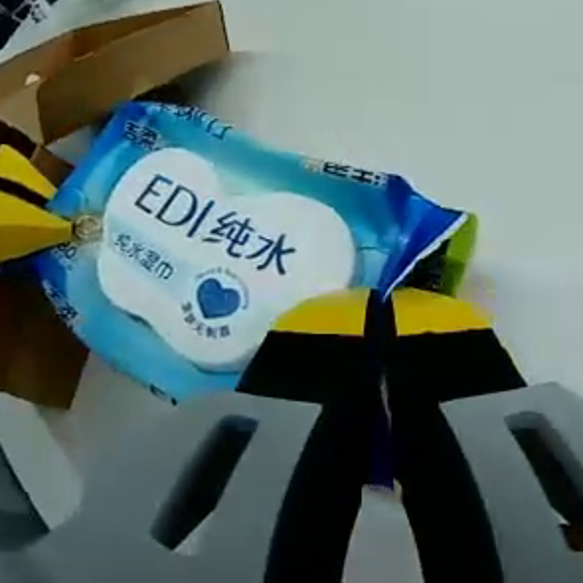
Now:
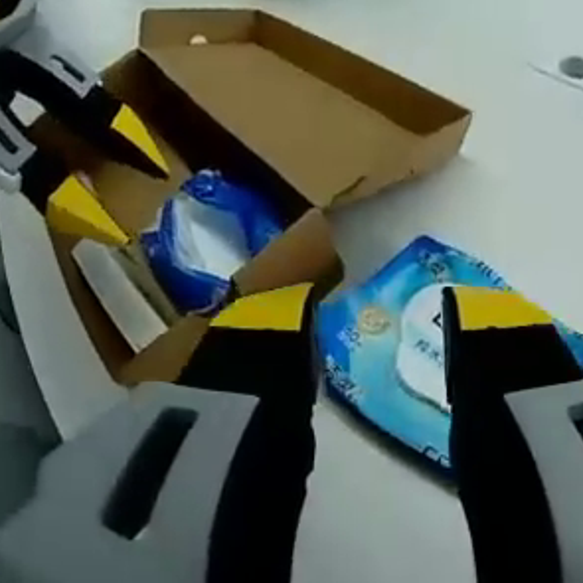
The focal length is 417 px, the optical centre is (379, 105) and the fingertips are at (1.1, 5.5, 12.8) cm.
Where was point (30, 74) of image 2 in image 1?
out of view
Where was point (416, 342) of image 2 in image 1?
[116, 238]
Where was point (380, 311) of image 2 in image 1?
[93, 214]
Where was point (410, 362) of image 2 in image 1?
[108, 265]
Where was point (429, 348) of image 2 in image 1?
[131, 243]
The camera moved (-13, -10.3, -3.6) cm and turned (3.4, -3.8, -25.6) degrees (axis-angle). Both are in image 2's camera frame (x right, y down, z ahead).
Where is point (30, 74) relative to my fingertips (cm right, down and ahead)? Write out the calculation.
In image 1: out of view, so can't triangulate
Depth by eye ≈ 17.5 cm
Right of the camera ≈ -19.9 cm
Down from the camera ≈ -1.8 cm
Offset = (right, down, depth) - fingertips = (-19.9, -1.8, 17.5) - (1.1, 5.5, 12.8) = (-21.0, -7.3, 4.7) cm
Between the fingers? no
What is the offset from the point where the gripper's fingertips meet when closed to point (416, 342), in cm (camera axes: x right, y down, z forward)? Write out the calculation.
In image 1: (116, 238)
Lens distortion: too large to triangulate
Depth by eye ≈ 19.7 cm
Right of the camera ≈ 1.9 cm
Down from the camera ≈ 12.7 cm
Offset = (right, down, depth) - fingertips = (1.9, 12.7, 19.7) - (1.1, 5.5, 12.8) = (0.8, 7.2, 6.9) cm
Between the fingers? no
